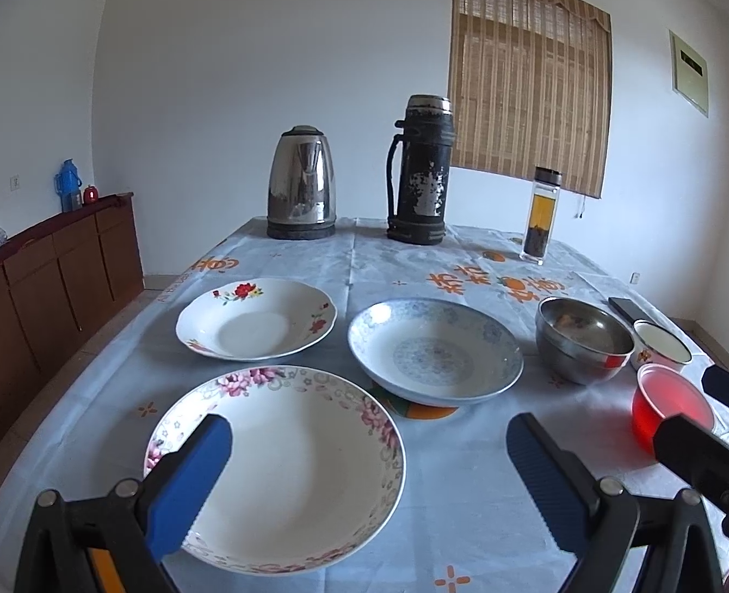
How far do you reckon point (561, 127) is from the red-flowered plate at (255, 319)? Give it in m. 2.199 m
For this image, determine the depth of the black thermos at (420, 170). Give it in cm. 64.0 cm
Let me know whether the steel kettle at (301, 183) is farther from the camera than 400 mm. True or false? true
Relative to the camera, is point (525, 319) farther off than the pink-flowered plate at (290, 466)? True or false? true
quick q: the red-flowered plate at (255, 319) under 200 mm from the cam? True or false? false
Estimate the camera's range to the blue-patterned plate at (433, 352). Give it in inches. 13.3 in
